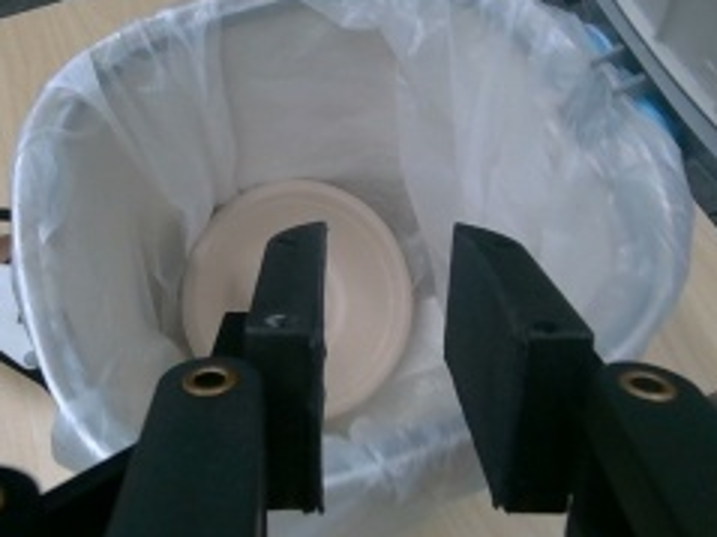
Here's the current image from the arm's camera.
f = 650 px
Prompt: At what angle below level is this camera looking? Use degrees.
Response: 65

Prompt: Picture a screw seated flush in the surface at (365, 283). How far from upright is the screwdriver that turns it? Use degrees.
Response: 22

